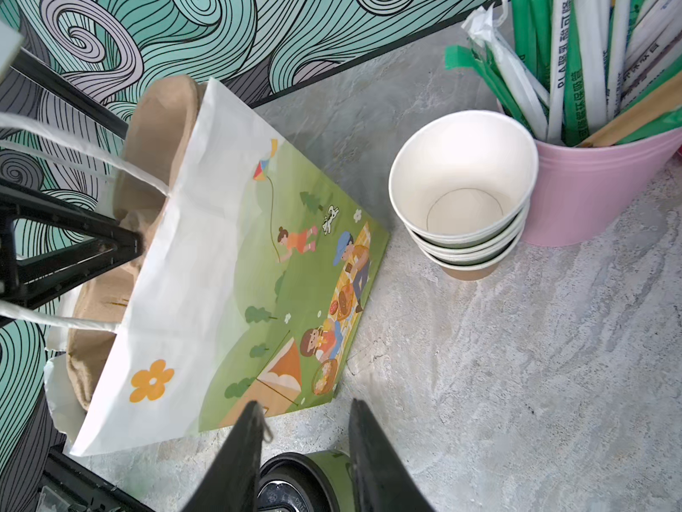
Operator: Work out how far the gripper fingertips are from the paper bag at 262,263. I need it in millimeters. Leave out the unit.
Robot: 121
